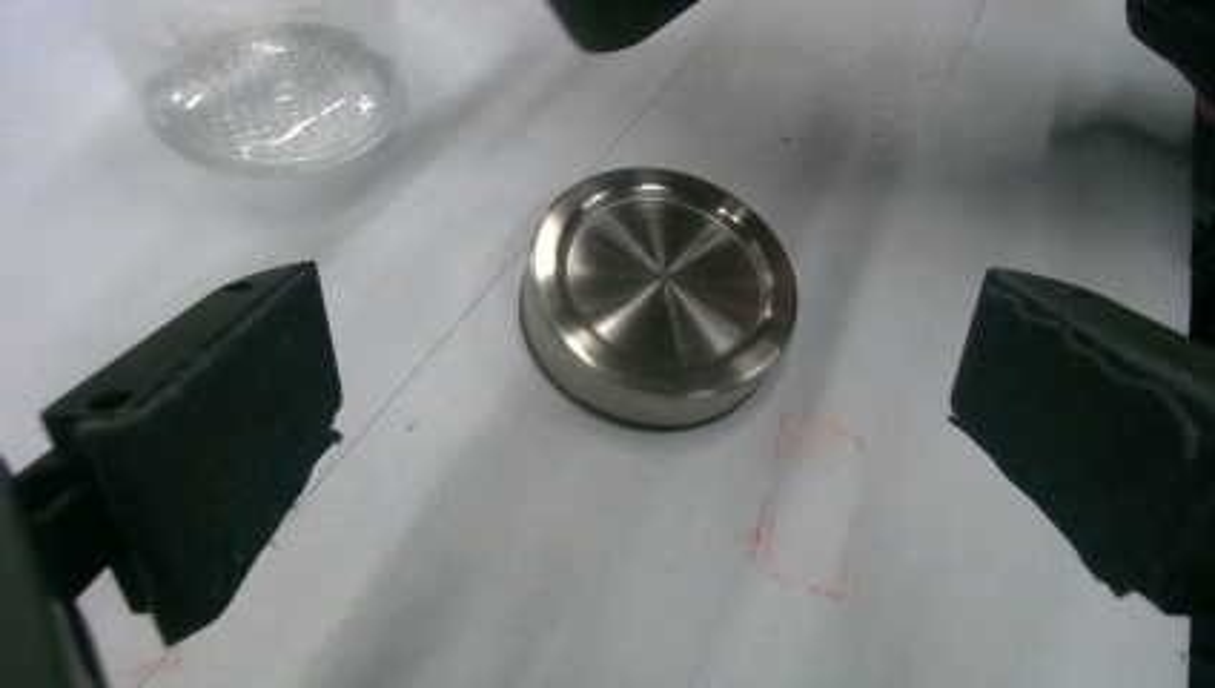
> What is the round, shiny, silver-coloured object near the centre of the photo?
It appears to be a brushed metal lid.
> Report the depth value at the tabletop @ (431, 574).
13.3 centimetres
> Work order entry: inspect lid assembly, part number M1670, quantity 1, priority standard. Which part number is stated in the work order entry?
M1670
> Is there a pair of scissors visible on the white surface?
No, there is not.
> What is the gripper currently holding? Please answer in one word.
Nothing
